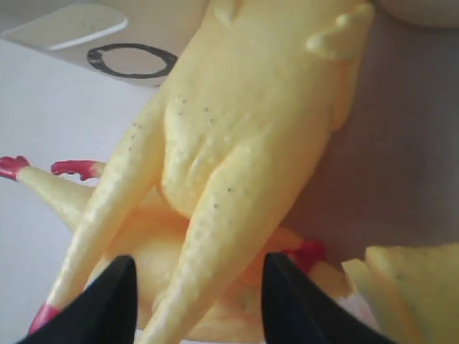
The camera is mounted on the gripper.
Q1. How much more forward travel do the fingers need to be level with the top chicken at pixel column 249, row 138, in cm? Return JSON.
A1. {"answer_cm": 4.7}

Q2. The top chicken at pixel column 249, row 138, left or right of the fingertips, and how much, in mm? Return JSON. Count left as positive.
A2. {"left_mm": -18}

